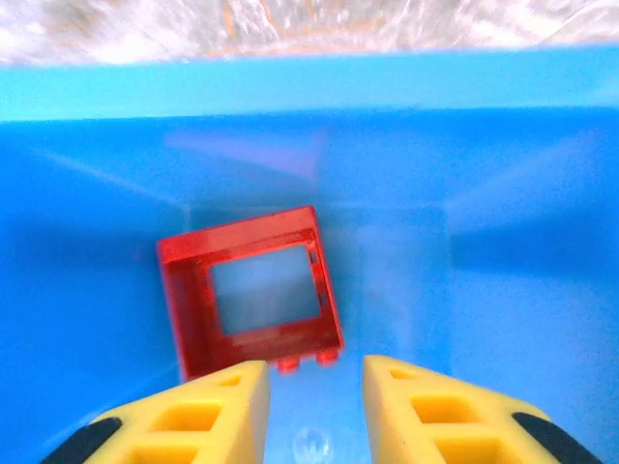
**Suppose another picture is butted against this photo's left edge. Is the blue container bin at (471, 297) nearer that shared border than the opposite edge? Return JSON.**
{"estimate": "no"}

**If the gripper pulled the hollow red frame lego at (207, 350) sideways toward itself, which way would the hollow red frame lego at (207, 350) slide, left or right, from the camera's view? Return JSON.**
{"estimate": "right"}

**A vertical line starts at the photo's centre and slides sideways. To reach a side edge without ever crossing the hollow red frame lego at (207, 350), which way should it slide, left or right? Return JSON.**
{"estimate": "right"}

